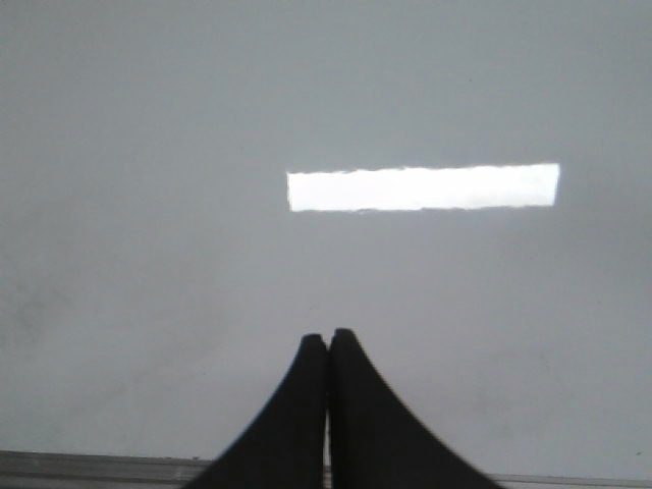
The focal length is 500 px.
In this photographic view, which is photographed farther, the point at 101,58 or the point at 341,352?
the point at 101,58

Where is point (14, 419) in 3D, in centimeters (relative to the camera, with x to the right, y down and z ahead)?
(-16.6, 9.7, 26.4)

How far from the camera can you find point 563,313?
259 mm

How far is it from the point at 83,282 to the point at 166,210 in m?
0.06

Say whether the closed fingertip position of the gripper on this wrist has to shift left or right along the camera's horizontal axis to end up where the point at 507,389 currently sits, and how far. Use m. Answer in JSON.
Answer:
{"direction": "right", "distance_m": 0.087}

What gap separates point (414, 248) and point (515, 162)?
0.263ft

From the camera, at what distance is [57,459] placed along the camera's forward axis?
254mm

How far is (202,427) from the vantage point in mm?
255

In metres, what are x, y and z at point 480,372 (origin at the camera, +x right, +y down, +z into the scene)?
(0.076, 0.070, 0.253)

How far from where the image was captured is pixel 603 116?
0.30 meters

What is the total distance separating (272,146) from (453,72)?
12.4 cm

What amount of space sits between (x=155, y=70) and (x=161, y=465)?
0.801 feet

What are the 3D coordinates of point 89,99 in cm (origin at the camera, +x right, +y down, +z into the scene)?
(-16.1, -9.0, 33.5)

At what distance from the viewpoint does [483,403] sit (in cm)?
24.7

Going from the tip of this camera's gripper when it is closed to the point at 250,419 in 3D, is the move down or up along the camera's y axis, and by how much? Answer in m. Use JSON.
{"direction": "down", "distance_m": 0.062}

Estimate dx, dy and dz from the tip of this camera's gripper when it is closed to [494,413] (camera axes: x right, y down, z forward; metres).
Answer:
(0.080, 0.056, 0.128)

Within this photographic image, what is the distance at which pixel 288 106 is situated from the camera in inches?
12.66

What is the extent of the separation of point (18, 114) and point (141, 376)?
0.20 metres

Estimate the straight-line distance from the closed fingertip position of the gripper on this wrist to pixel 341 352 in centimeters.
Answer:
1.8

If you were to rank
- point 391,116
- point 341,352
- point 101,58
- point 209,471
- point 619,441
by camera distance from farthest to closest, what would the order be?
point 101,58 → point 391,116 → point 619,441 → point 341,352 → point 209,471

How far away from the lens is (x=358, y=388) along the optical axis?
87mm

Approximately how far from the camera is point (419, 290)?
0.27m

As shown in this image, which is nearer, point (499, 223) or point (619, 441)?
point (619, 441)

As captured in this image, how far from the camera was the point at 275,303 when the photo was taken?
0.28 meters

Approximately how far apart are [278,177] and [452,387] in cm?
15.4

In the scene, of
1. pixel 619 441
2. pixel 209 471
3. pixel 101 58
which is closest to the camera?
pixel 209 471
